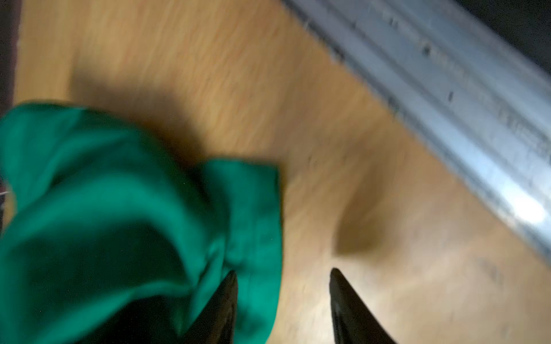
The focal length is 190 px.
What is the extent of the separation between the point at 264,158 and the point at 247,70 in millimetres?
46

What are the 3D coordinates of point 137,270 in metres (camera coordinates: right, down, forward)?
(-0.067, 0.047, 0.094)

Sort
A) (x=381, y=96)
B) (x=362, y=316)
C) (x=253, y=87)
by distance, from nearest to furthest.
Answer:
(x=362, y=316) → (x=381, y=96) → (x=253, y=87)

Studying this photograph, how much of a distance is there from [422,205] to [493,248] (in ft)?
0.094

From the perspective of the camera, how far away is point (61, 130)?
0.110 m

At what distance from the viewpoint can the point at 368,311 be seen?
0.067 meters

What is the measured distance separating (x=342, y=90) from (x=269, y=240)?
0.085 m

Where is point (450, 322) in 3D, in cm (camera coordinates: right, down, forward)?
(8.0, 6.6, 8.8)

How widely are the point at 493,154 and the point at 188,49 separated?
0.159 metres

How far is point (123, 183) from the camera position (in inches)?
3.77

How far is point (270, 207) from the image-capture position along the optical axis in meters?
0.110

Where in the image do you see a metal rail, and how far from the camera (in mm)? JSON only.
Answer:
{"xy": [447, 89], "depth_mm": 78}

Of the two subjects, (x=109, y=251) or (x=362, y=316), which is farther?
(x=109, y=251)

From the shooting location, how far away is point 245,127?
11.2cm

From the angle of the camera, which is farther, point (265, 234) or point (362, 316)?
point (265, 234)

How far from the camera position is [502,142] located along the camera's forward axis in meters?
0.073

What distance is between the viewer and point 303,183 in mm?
103

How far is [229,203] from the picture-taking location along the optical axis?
11.7 cm
